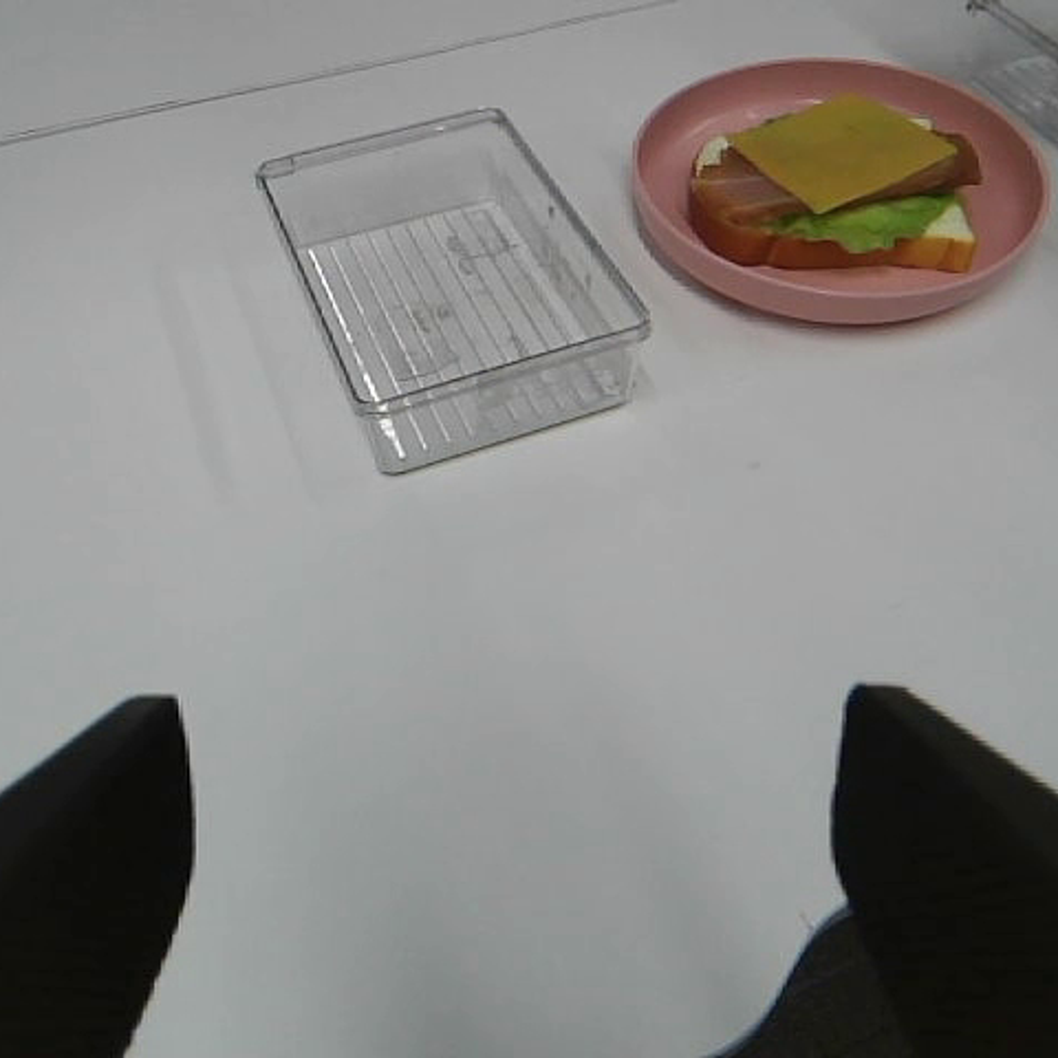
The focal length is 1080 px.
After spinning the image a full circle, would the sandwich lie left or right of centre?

right

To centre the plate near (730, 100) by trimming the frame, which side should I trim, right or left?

left

